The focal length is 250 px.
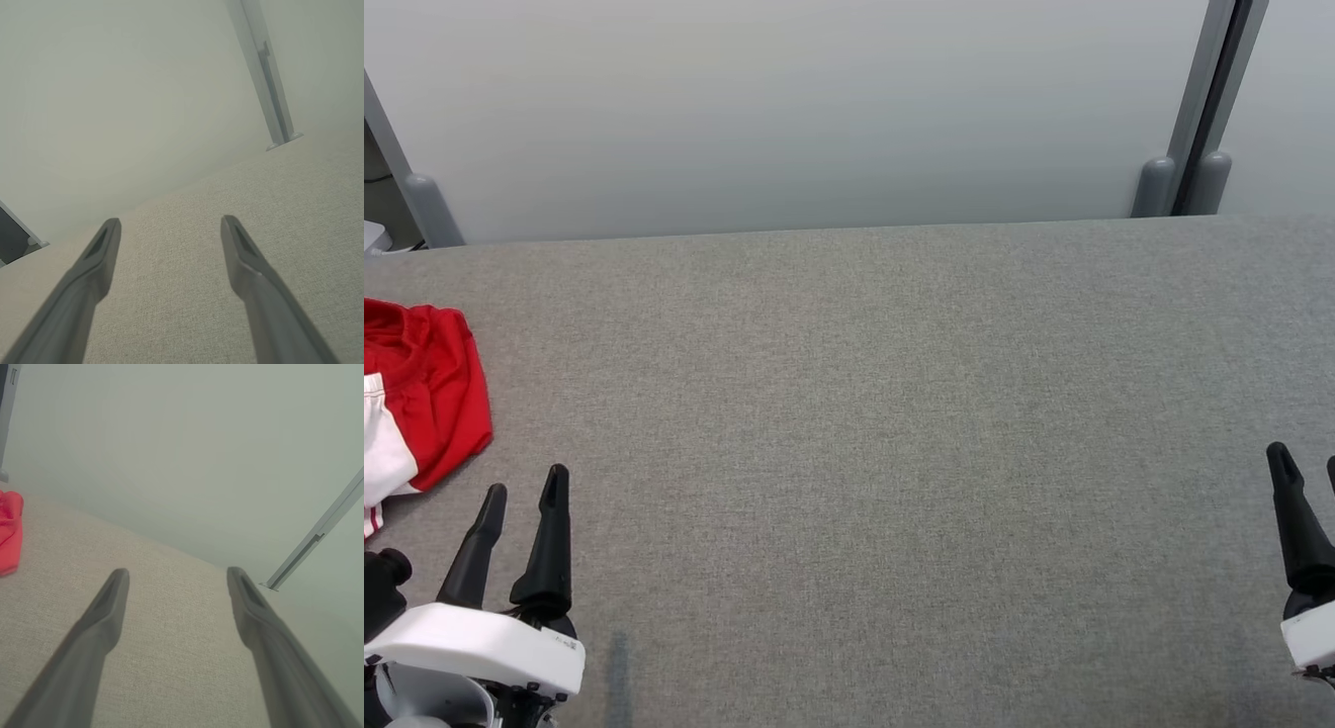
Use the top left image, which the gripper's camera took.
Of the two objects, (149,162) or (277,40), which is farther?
(149,162)

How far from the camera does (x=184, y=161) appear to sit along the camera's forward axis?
0.82 meters

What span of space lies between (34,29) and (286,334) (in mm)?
846

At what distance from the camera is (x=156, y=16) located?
643 mm

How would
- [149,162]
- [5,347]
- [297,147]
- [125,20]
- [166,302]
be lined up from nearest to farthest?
1. [166,302]
2. [5,347]
3. [297,147]
4. [125,20]
5. [149,162]

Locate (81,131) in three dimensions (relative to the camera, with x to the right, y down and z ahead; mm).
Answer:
(-317, -159, 780)

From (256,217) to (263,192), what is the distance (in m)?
0.06

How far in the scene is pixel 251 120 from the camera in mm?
757

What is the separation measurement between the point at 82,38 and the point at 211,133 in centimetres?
43.2

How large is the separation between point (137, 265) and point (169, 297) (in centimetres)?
8.8

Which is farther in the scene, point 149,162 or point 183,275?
point 149,162

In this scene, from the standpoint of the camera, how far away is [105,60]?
0.69 metres

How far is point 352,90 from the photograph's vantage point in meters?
0.71

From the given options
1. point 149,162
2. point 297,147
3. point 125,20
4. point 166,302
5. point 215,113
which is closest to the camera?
point 166,302

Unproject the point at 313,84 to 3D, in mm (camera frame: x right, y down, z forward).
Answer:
(355, -262, 711)

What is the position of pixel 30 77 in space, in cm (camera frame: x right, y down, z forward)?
(-43.3, -29.9, 70.9)

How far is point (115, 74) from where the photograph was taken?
2.316 feet

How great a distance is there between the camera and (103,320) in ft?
0.95

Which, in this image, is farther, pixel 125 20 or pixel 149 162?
pixel 149 162

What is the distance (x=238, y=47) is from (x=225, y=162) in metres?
0.32

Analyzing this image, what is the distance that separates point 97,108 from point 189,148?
30.2 centimetres

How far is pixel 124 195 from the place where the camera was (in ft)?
2.91

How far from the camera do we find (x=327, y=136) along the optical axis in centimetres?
44.3
